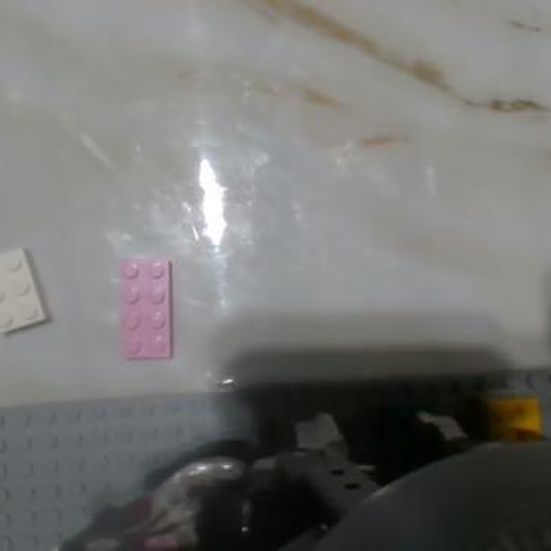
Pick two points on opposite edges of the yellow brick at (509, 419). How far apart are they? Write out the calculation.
Real size ≈ 1.7 cm
Edge pixels: (485, 419), (539, 419)
Apparent size = 539 − 485 = 54 px
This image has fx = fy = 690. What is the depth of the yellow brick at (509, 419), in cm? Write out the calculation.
Distance = focal length × real size ÷ apparent size = 690 × 1.7 ÷ 54 = 21.7 cm
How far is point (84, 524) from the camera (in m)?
0.224
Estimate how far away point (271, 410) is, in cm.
22.9
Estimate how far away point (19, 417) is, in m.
0.224
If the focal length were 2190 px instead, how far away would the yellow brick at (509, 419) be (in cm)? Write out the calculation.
Distance = focal length × real size ÷ apparent size = 2190 × 1.7 ÷ 54 = 68.9 cm
